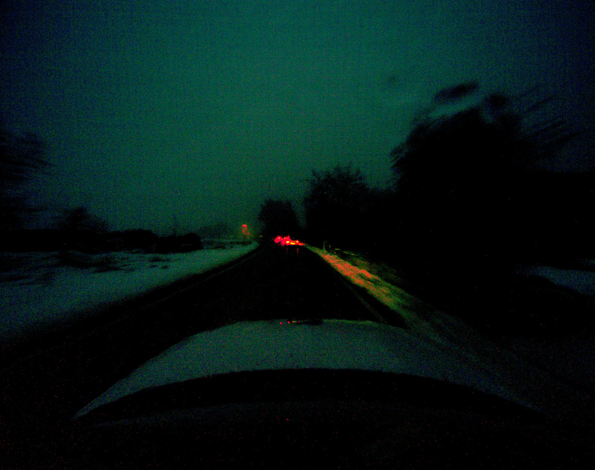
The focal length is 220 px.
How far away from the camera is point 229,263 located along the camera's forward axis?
12707 mm

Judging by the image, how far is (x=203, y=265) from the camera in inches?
441

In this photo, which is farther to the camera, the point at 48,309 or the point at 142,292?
the point at 142,292

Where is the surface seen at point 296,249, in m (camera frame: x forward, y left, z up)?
(27.10, 0.70, -1.93)

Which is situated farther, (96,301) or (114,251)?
(114,251)

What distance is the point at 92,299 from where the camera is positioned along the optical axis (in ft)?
17.5

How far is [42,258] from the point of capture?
13484mm

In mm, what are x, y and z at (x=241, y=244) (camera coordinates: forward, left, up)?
(30368, 8189, -1462)

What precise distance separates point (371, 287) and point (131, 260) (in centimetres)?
1348

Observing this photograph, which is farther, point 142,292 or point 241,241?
point 241,241

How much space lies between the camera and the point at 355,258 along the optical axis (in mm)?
10013

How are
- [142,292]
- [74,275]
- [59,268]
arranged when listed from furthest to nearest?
[59,268]
[74,275]
[142,292]

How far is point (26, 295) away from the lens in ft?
18.4

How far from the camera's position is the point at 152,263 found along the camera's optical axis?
11578mm

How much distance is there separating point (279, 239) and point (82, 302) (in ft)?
124

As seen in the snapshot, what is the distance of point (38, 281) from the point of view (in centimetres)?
733

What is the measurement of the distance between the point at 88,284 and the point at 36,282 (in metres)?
1.55

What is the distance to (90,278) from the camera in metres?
7.80

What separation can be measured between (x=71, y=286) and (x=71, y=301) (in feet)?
7.52

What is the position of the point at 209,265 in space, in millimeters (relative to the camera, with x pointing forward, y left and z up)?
(11190, 4606, -1560)

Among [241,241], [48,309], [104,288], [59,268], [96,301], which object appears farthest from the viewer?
[241,241]

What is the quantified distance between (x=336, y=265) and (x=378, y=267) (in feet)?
10.7

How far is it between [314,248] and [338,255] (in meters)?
9.47
